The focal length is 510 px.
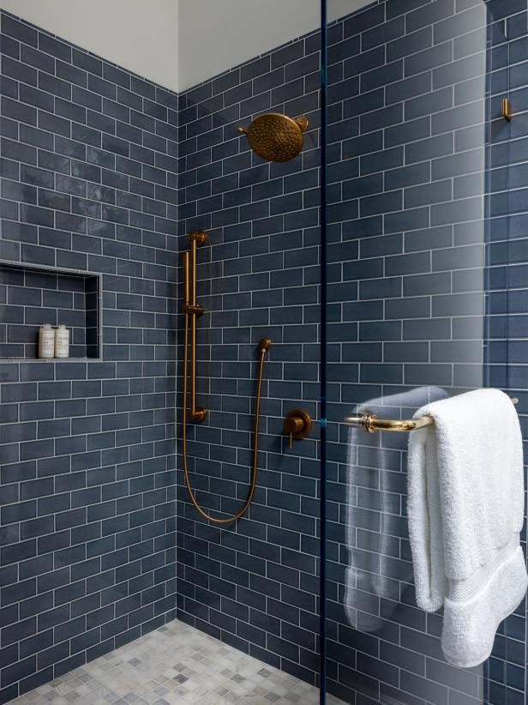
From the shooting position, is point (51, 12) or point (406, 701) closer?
point (406, 701)

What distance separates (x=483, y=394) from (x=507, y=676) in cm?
57

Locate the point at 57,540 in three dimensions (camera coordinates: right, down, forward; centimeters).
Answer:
(-87, 79, 216)

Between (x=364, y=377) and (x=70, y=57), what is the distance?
203cm

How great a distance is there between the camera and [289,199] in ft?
7.14

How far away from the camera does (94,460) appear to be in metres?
2.29

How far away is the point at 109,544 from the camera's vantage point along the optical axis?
234 cm

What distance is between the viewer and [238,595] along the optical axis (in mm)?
2363

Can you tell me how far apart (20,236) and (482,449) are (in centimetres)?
185

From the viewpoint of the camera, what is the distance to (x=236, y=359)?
2.35m

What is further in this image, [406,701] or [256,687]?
[256,687]

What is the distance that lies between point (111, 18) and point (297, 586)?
2630 mm

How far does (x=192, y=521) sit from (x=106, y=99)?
203 centimetres

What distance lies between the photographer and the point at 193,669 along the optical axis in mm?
2230

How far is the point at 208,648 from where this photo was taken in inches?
93.9

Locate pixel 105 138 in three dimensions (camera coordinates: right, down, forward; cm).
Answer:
(-71, -96, 230)

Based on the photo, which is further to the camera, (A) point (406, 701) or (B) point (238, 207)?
(B) point (238, 207)

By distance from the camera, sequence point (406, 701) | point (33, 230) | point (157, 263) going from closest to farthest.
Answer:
1. point (406, 701)
2. point (33, 230)
3. point (157, 263)

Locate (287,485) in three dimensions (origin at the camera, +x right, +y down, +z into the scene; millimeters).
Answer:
(100, 563, 2186)

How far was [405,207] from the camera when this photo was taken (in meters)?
0.98

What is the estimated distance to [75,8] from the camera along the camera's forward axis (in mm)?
2189

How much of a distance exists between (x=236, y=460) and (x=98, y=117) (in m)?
1.66

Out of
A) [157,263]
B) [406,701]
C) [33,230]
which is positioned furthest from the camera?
[157,263]
